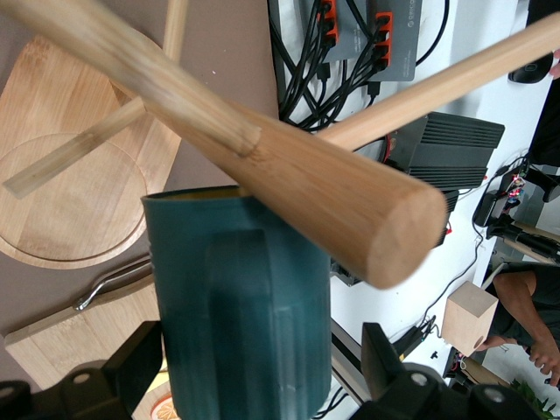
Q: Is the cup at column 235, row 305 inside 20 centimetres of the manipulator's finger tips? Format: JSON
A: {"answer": true}
